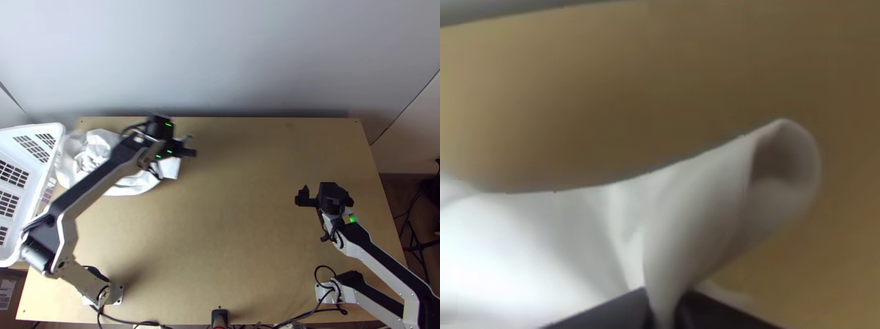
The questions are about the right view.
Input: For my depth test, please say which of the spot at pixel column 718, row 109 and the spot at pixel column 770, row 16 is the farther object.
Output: the spot at pixel column 770, row 16
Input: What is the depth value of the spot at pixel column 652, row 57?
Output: 36.3 cm
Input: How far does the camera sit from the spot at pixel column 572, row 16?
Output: 37.5 cm
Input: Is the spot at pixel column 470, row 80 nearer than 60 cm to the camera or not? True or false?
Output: true
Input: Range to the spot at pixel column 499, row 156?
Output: 30.6 cm
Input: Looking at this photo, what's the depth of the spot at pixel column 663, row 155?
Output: 32.2 cm
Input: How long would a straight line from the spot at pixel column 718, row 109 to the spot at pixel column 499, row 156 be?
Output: 14.8 cm
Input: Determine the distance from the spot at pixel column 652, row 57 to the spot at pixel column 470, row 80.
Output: 12.9 cm
